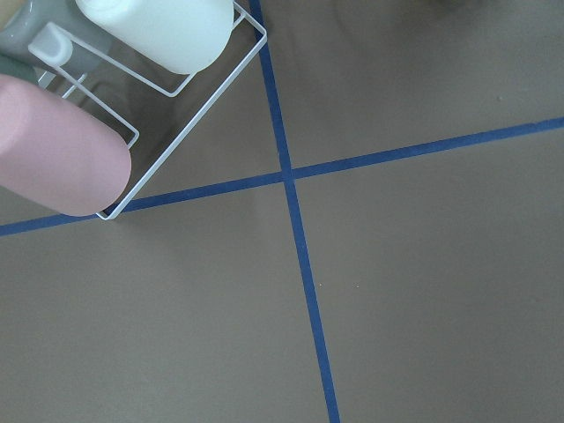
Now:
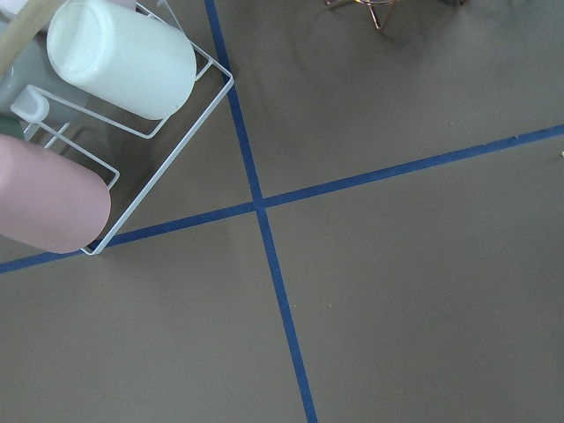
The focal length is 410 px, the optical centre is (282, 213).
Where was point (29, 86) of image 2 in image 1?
[50, 24]
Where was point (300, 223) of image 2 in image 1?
[330, 197]
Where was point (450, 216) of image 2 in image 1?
[492, 198]
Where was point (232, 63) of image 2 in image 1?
[266, 17]
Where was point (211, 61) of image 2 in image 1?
[244, 14]
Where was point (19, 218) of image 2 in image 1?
[34, 173]
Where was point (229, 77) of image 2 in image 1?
[262, 34]
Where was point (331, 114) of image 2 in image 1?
[371, 80]
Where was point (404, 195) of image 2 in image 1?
[444, 173]
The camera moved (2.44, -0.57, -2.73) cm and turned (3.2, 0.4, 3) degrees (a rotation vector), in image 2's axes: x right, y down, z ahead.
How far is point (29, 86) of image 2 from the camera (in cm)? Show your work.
Same point in image 1: (50, 24)
Lens distortion: small
With the camera's turn undone = (50, 24) rotated by (-3.2, -0.4, -3) degrees = (43, 62)
Shift in y = 62 - 86 = -24 px
Pixels from centre = 62 - 213 = -151 px
Depth = (focal length · move down - pixels from centre · move ahead) / shift = (410 · (-0.57) - (-151) · (-2.73)) / (-24) = (-233.7 - 412.23) / (-24) = -645.93 / (-24) = 26.9 cm
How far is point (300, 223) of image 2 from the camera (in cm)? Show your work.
Same point in image 1: (330, 197)
Lens distortion: small
With the camera's turn undone = (330, 197) rotated by (-3.2, -0.4, -3) degrees = (327, 217)
Shift in x = 327 - 300 = 27 px
Pixels from centre = 327 - 282 = 45 px
Depth = (focal length · move right - pixels from centre · move ahead) / shift = (410 · 2.44 - 45 · (-2.73)) / 27 = (1000.4 - (-122.85)) / 27 = 1123.25 / 27 = 41.6 cm
